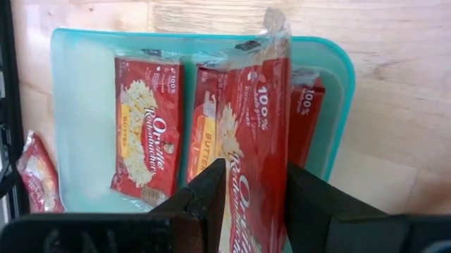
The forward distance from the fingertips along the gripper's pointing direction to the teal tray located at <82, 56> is 8.8 inches.
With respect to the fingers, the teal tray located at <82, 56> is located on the left.
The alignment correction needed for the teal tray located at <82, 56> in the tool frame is 8.1 inches to the left and 1.5 inches up.
